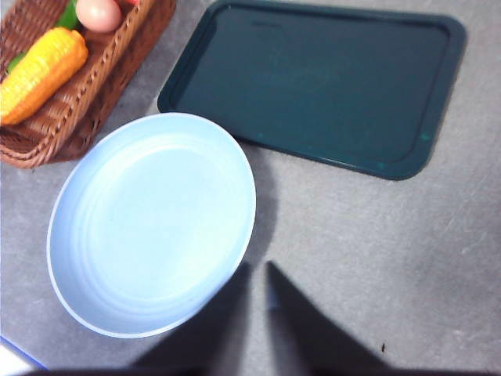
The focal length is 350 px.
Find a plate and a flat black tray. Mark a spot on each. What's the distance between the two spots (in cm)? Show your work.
Plate: at (152, 220), depth: about 33.0 cm
Flat black tray: at (314, 77), depth: about 33.5 cm
Difference in the image plane: about 20.3 cm
Depth difference = 33.5 - 33.0 = 0.5 cm
Distance = sqrt(difference in the image plane^2 + depth difference^2) = sqrt(20.3^2 + 0.5^2) = 20.3 cm
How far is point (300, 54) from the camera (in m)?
0.348
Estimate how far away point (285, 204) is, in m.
0.300
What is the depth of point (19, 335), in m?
0.324
